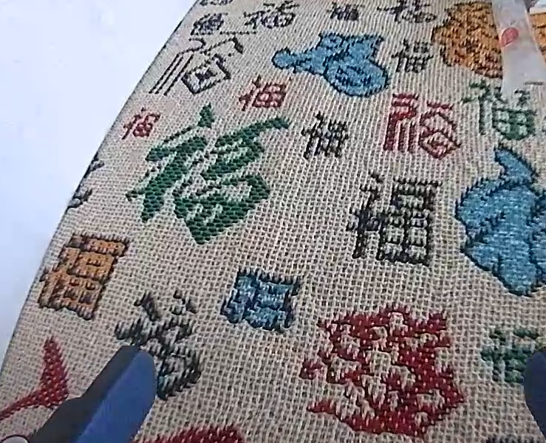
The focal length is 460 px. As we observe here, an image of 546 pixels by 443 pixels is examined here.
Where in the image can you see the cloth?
(405, 230)

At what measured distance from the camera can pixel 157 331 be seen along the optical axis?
148mm

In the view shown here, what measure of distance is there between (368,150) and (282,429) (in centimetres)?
11.2

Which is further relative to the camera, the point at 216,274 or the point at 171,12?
the point at 171,12

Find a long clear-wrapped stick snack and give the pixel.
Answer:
[516,38]

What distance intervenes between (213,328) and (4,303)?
84 millimetres

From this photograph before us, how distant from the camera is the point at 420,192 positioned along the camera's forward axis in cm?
16.4

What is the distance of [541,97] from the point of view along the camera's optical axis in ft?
0.607

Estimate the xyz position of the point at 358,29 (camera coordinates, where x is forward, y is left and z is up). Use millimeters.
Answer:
(232, -45, 106)

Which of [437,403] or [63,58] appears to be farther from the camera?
[63,58]

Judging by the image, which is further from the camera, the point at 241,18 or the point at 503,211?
the point at 241,18

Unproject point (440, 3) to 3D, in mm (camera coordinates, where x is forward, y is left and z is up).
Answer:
(242, -99, 135)

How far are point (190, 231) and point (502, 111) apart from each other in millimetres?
144

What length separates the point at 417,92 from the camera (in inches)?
7.74

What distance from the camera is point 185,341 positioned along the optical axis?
5.71 inches

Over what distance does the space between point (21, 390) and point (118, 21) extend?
17.0 cm

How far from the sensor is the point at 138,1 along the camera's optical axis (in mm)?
214

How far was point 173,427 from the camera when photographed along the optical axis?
129 mm

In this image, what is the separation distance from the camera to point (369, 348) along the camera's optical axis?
0.133m
